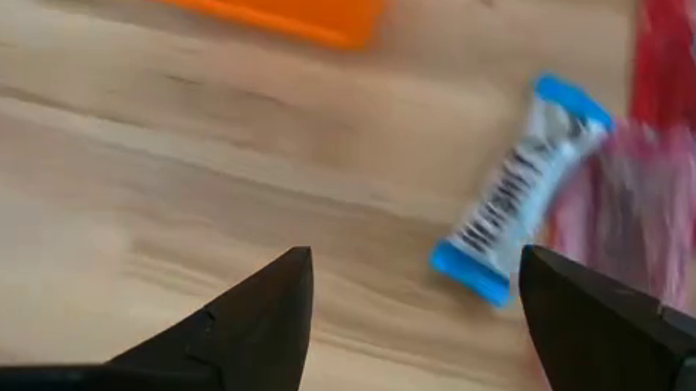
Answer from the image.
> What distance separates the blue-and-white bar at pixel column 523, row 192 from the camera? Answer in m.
Roughly 0.183 meters
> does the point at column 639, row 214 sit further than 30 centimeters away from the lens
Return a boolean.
False
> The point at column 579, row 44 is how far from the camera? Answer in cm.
Roughly 19.2 centimeters
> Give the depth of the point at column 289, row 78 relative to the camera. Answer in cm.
Roughly 21.6 centimeters
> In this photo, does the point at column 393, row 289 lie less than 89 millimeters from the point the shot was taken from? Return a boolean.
False
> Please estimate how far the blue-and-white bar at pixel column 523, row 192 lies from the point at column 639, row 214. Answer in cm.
Roughly 4.8 centimeters
